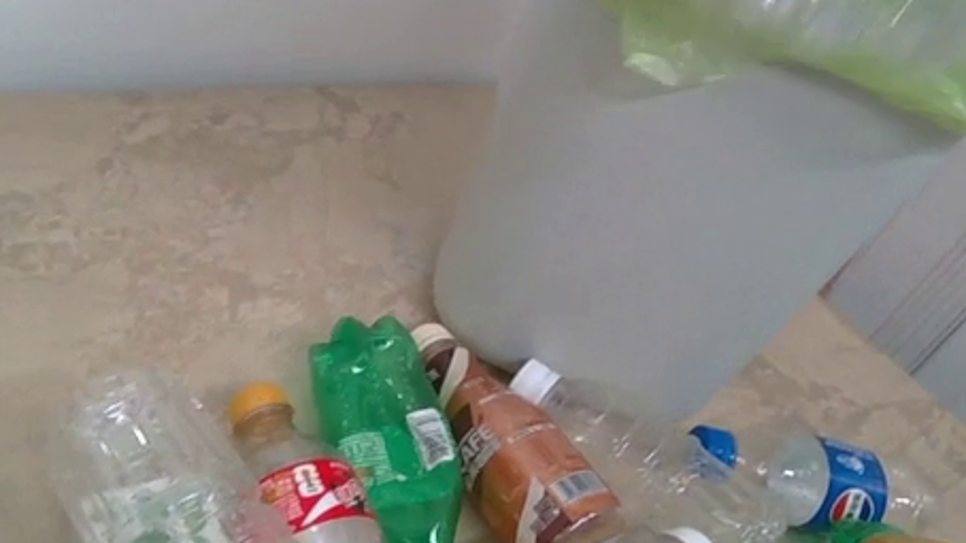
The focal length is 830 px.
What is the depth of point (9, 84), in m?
0.616
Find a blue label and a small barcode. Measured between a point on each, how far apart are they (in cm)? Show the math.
Blue label: pixel (856, 497), depth ~ 48.0 cm
Small barcode: pixel (424, 422), depth ~ 42.6 cm
Difference across the image ~ 25.8 cm
Depth difference = 48.0 - 42.6 = 5.4 cm
Total distance = sqrt(difference across the image**2 + depth difference**2) = sqrt(25.8**2 + 5.4**2) = 26.4 cm
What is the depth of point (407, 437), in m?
0.424
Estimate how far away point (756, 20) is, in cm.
33.6
